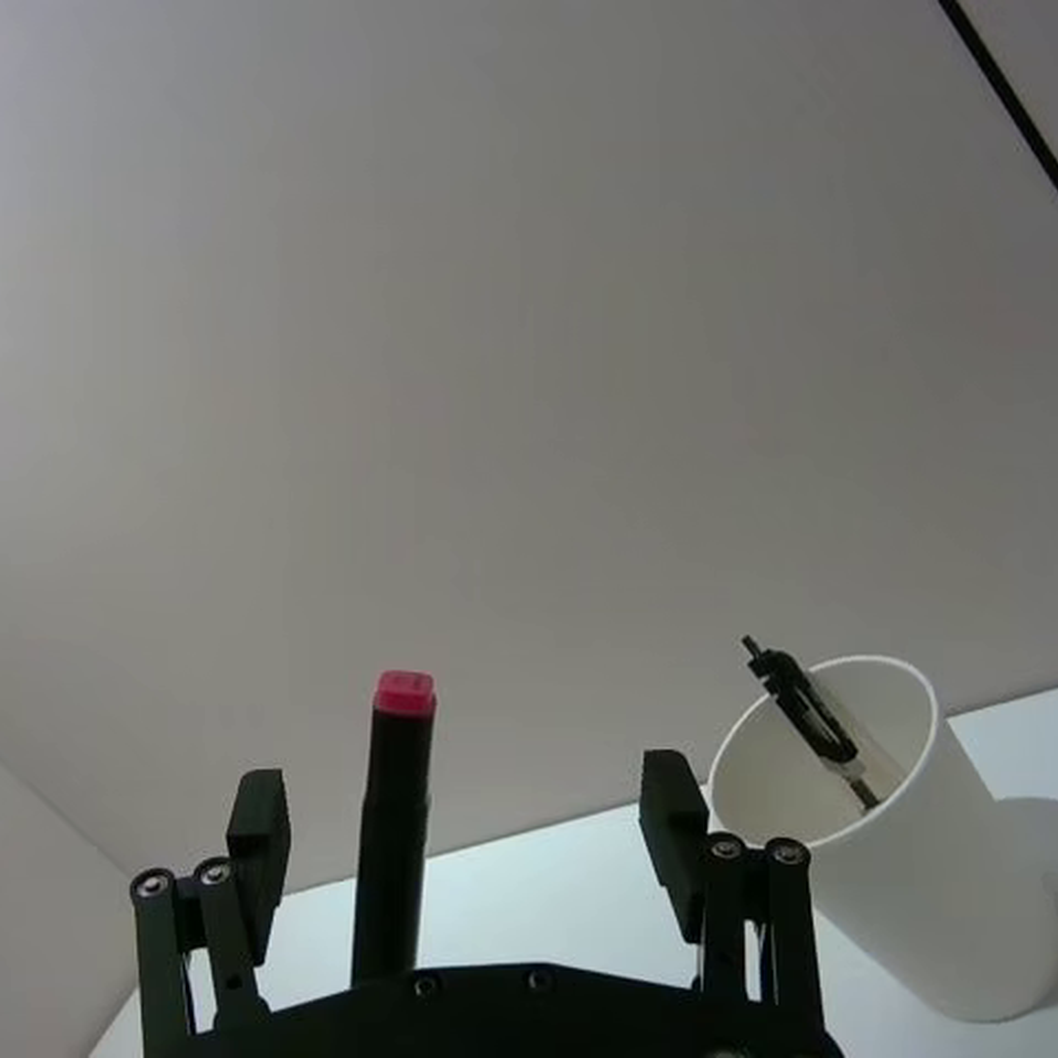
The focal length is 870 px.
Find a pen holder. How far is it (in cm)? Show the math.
Position in the image: (922, 880)
Opposite edges: (835, 924), (970, 764)
Size in the image = sqrt((970 - 835)^2 + (924 - 764)^2) = 209 px
Real size: about 7.1 cm
Distance = focal length * real size / size in the image = 870 * 7.1 / 209 = 29.6 cm
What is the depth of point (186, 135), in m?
0.390
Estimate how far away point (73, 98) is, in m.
0.400
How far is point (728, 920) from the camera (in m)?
0.139
